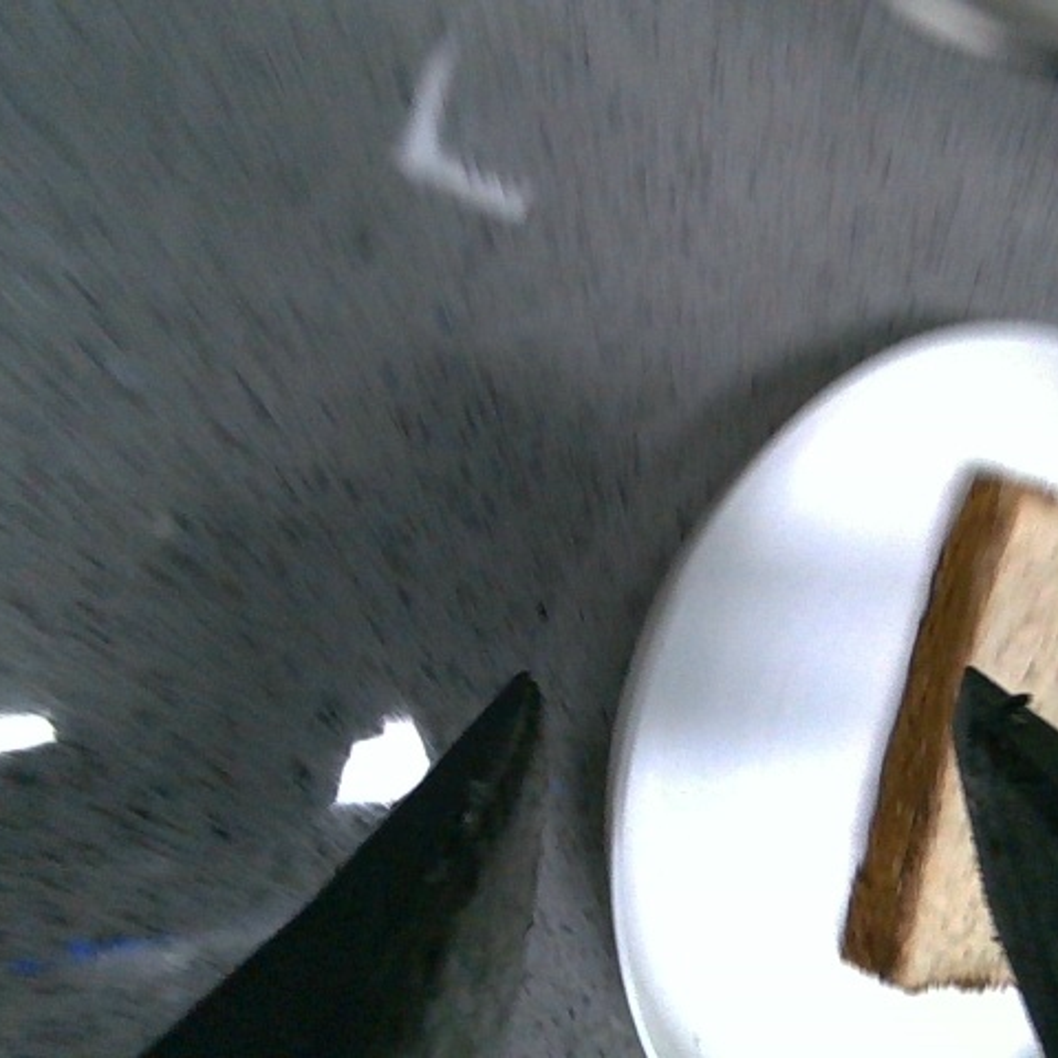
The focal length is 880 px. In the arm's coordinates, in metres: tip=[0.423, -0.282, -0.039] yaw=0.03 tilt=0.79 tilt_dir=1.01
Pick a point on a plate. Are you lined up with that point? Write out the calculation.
Plate: at (763, 640)
Where the gripper would land if it went straight down: (541, 675)
Gap right in the image ≈ 0.040 m
Gap up in the image ≈ 0.007 m
Image right, in the arm's axes = (cos(yaw), sin(yaw)) = (cos(0.03), sin(0.03)) = (1.000, 0.030)
Image up, in the arm's axes = (-sin(yaw), cos(yaw)) = (-0.030, 1.000)
Move = gap right × image right + gap up × image up = 0.040 × (1.000, 0.030) + 0.007 × (-0.030, 1.000) = (0.040, 0.008) m
New position = tip + move = (0.423, -0.282) + (0.040, 0.008) = (0.463, -0.274) m
Length of the move = √(0.040² + 0.008²) = 0.041 m
Lined up (within 0.02 m)? 0.041 ≥ 0.02, so no
